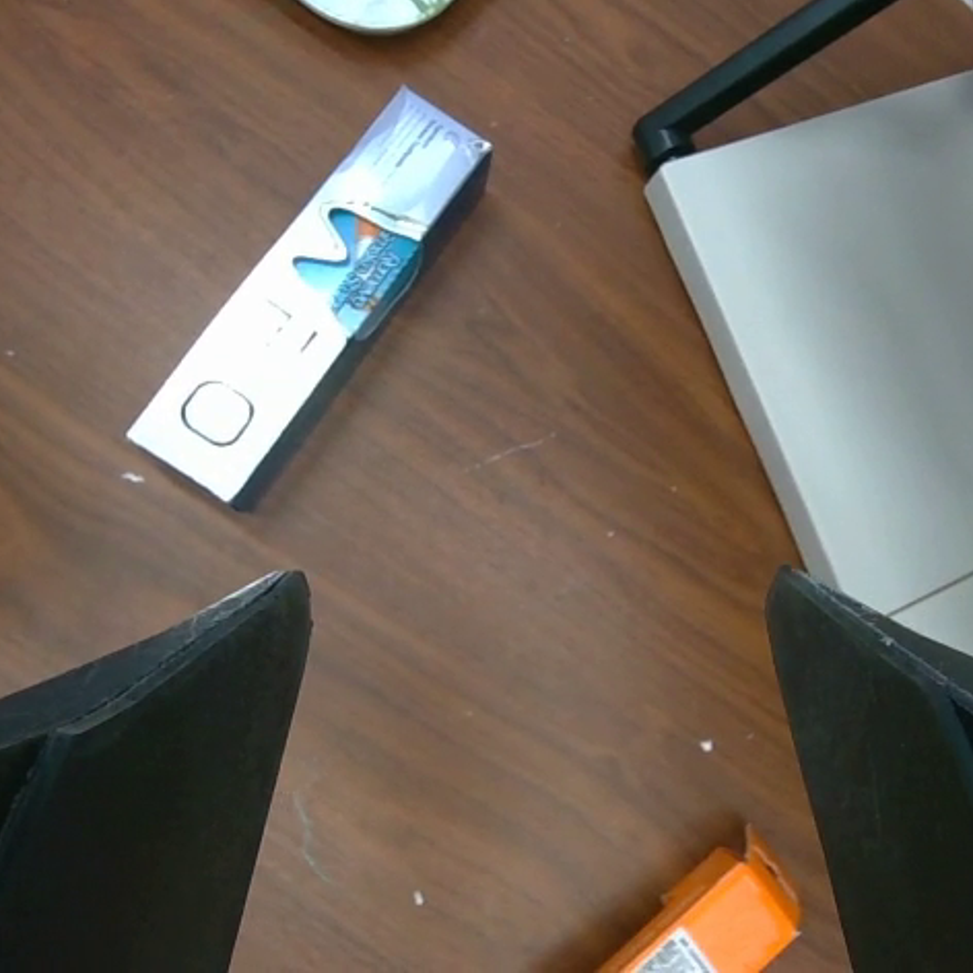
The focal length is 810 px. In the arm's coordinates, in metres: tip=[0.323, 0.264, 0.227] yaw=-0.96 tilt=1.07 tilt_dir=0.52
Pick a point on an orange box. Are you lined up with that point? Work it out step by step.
Orange box: pixel (730, 916)
Going straight down, the gripper lands at: (458, 621)
Offset right in the image ≈ 0.110 m
Offset up in the image ≈ -0.118 m
Image right, in the arm's axes = (cos(yaw), sin(yaw)) = (cos(-0.96), sin(-0.96)) = (0.574, -0.819)
Image up, in the arm's axes = (-sin(yaw), cos(yaw)) = (0.819, 0.574)
Move = offset right * image right + offset up * image up = 0.110 * (0.574, -0.819) + (-0.118) * (0.819, 0.574) = (-0.034, -0.158) m
New position = tip + move = (0.323, 0.264) + (-0.034, -0.158) = (0.289, 0.106) m
Distance to move = sqrt((-0.034)^2 + (-0.158)^2) = 0.162 m
Lined up (within 0.02 m)? 0.162 >= 0.02, so no
